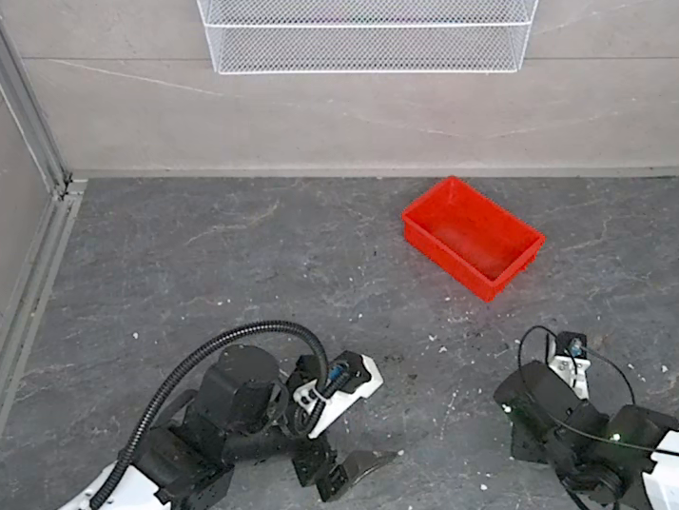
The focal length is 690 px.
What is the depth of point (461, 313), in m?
1.053
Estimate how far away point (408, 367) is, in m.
0.992
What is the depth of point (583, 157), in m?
1.255
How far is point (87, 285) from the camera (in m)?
1.085
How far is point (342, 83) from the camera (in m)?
1.121
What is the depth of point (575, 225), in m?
1.173
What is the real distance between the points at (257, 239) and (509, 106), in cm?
47.9
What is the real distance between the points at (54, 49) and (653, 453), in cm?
99.1
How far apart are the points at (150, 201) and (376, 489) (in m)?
0.627
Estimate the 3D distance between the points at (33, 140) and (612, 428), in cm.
101.3
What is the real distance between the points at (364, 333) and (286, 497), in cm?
26.0
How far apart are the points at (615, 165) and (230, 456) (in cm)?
93.4
